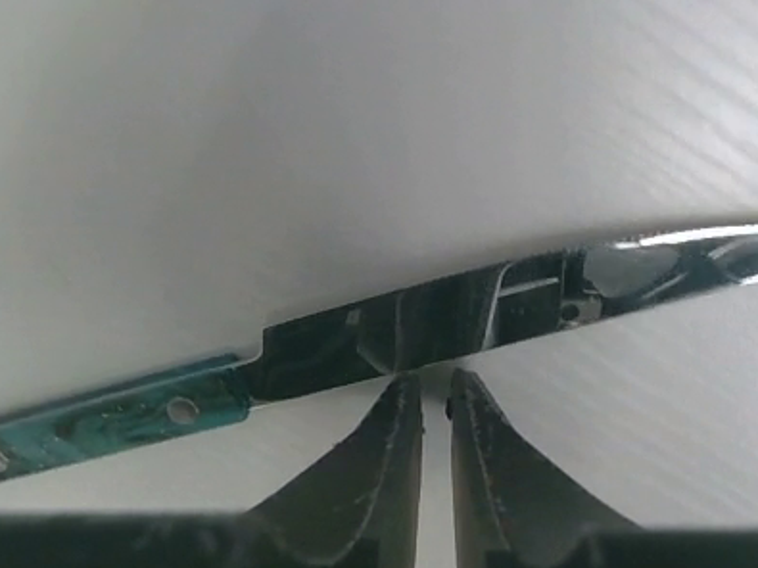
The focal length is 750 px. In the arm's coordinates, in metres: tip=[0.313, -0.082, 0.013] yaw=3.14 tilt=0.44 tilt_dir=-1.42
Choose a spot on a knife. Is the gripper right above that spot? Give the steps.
Knife: at (497, 306)
Going straight down, the gripper lands at: (434, 386)
Gap right in the image: about 0.012 m
Gap up in the image: about 0.019 m
Image right, in the arm's axes = (cos(yaw), sin(yaw)) = (cos(3.14), sin(3.14)) = (-1.000, 0.002)
Image up, in the arm's axes = (-sin(yaw), cos(yaw)) = (-0.002, -1.000)
Move = gap right * image right + gap up * image up = 0.012 * (-1.000, 0.002) + 0.019 * (-0.002, -1.000) = (-0.012, -0.019) m
New position = tip + move = (0.313, -0.082) + (-0.012, -0.019) = (0.301, -0.101) m
Distance to move = sqrt((-0.012)^2 + (-0.019)^2) = 0.022 m
Lined up (within 0.02 m)? 0.022 >= 0.02, so no
